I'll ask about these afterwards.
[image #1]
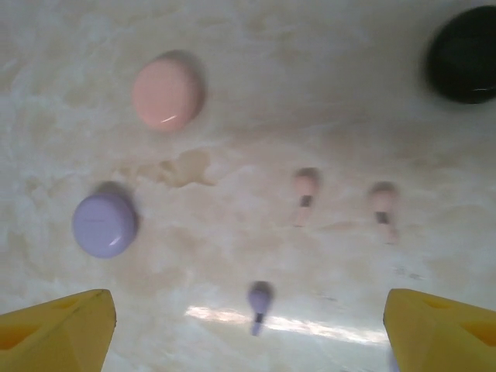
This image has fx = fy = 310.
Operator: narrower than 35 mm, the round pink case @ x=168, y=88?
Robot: no
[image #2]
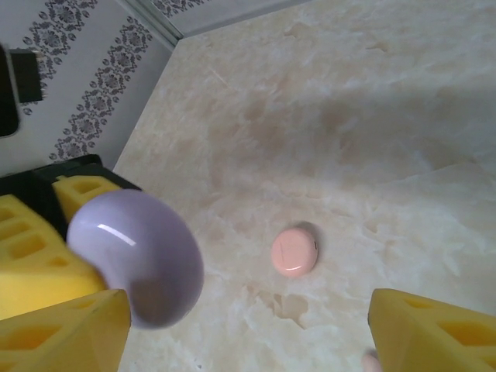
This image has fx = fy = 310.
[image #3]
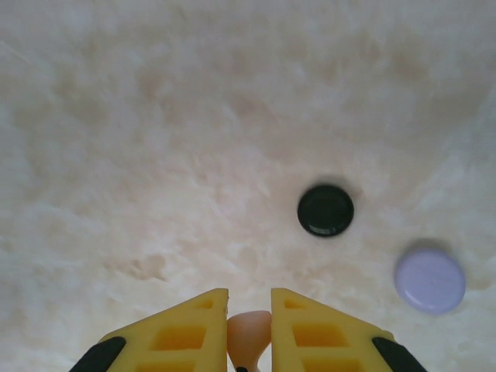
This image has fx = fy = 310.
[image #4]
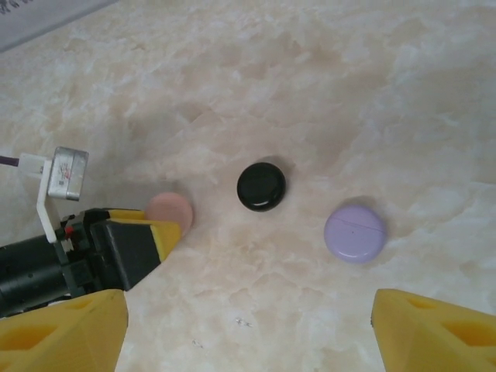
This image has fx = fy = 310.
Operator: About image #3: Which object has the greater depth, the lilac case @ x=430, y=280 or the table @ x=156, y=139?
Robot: the table
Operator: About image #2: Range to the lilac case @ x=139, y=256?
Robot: 87 mm
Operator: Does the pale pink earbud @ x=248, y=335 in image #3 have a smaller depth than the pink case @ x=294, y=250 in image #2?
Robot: yes
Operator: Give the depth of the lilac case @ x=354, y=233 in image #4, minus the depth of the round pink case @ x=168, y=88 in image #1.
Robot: 45 mm
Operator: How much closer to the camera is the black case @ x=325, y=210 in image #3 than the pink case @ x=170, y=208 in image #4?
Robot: 51 mm
